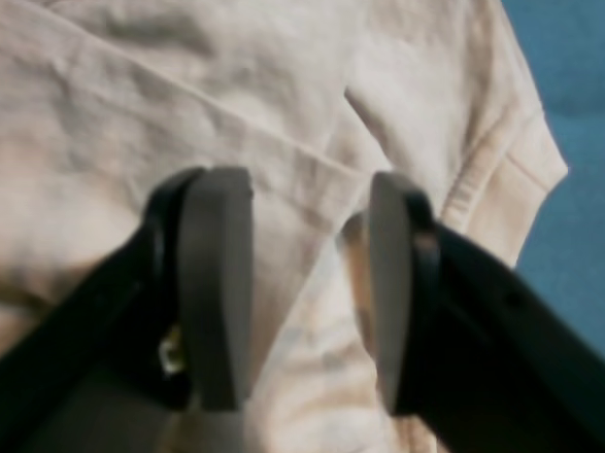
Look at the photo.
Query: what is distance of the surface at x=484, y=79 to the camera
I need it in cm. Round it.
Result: 17 centimeters
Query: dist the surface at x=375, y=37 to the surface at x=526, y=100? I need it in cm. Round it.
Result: 5 centimeters
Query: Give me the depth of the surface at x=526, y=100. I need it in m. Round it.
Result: 0.16 meters
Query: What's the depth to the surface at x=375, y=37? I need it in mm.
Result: 170 millimeters
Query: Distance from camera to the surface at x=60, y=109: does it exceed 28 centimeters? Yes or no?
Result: No
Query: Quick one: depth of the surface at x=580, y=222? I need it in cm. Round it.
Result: 17 centimeters
